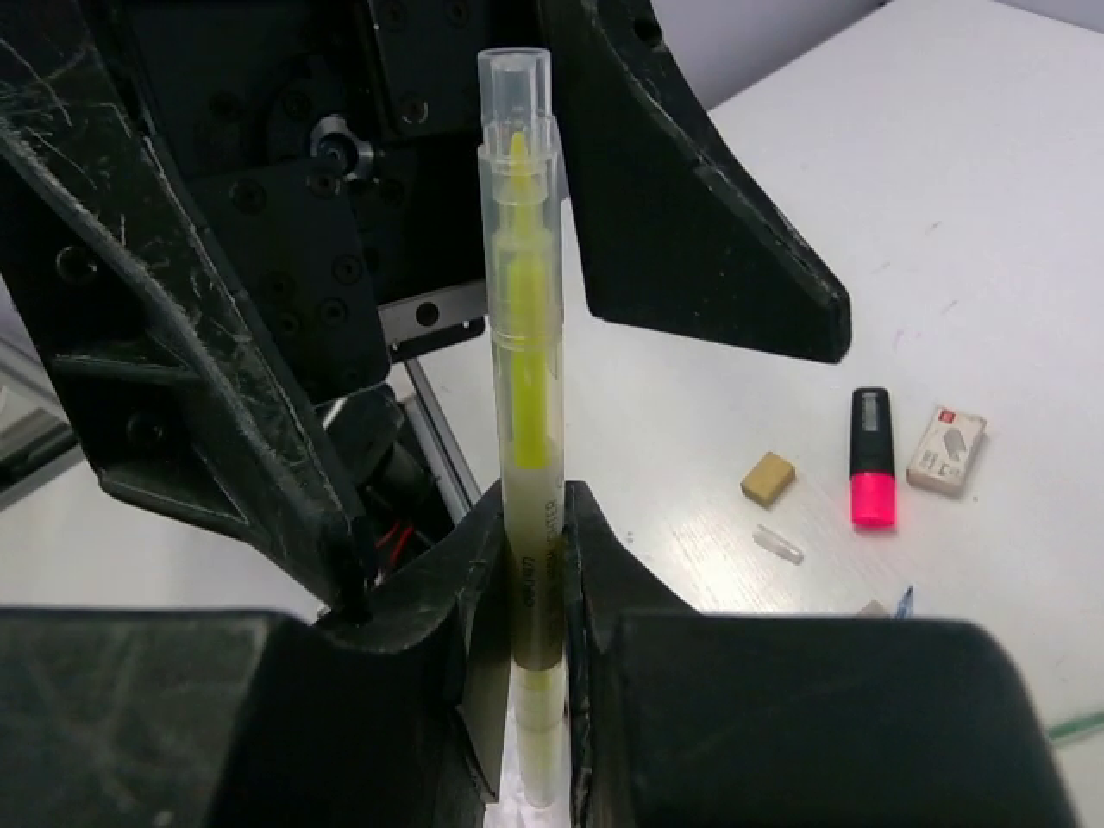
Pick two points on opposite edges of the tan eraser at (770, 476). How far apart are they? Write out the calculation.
Physical size: about 3.6 cm
Opposite edges: (750, 500), (784, 461)
Size in the image = sqrt((784 - 750)^2 + (500 - 461)^2) = 52 px
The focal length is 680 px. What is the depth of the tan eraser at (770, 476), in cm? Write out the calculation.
Depth = focal length * physical size / size in the image = 680 * 3.6 / 52 = 47.1 cm
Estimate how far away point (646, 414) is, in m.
0.542
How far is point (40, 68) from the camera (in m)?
0.093
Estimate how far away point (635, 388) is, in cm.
56.0
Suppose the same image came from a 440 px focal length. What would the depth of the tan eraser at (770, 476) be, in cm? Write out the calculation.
Depth = focal length * physical size / size in the image = 440 * 3.6 / 52 = 30.5 cm
